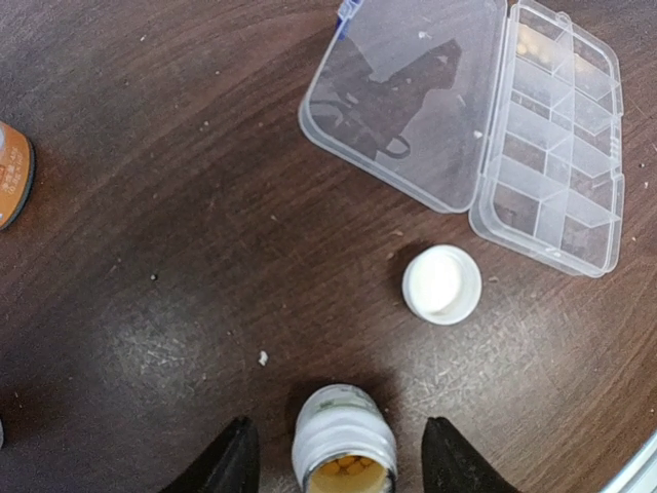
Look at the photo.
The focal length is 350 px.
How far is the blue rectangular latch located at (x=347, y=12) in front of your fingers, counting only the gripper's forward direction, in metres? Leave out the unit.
0.056
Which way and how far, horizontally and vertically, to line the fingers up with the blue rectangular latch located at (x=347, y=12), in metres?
0.001 right; 0.121 up
